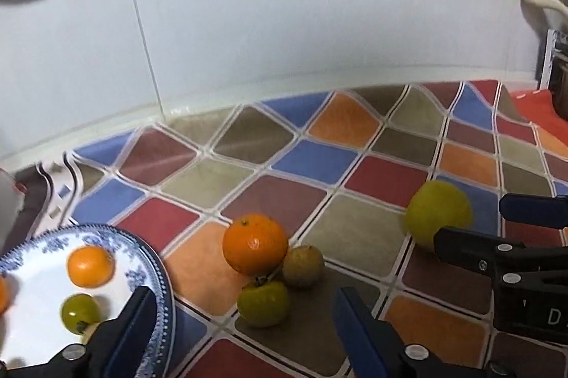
If the fingers spread to 0.015 metres, is the green tomato @ (264, 303) narrow enough for them? (yes/no)
=> no
Compared to the orange @ (254, 244), which way vertically is the green tomato @ (264, 303) in the image, down or up?
=> down
